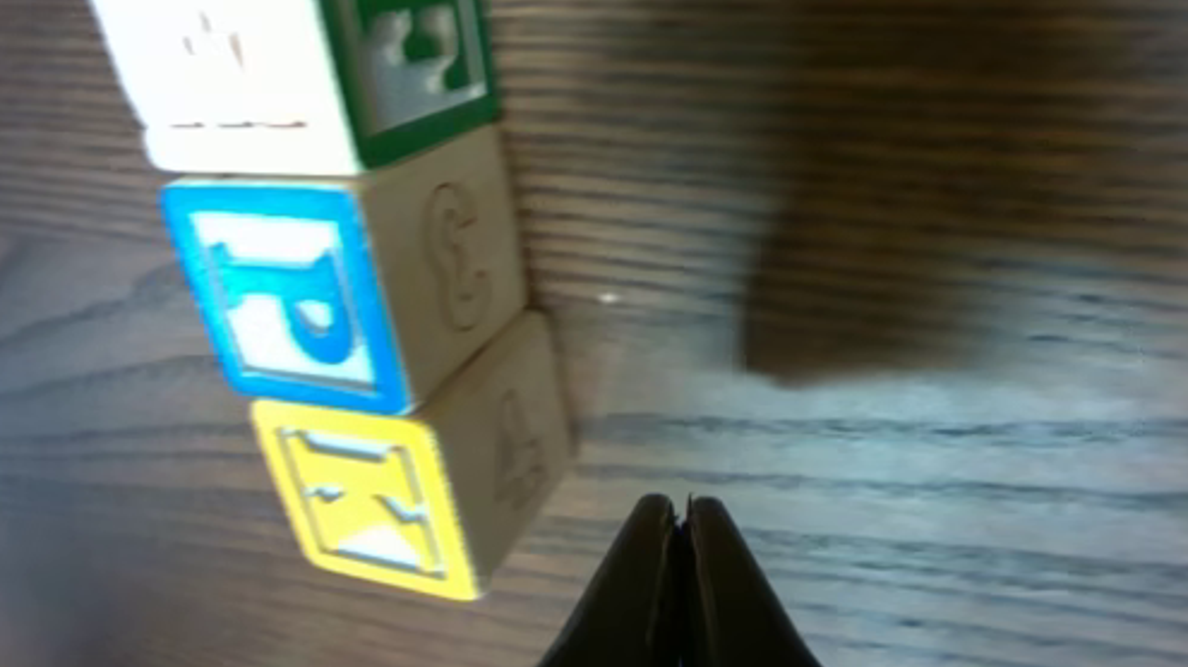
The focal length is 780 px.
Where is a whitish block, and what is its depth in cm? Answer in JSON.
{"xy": [356, 272], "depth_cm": 8.9}
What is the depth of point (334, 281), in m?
0.090
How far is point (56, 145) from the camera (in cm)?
14.3
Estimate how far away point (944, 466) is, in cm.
10.8
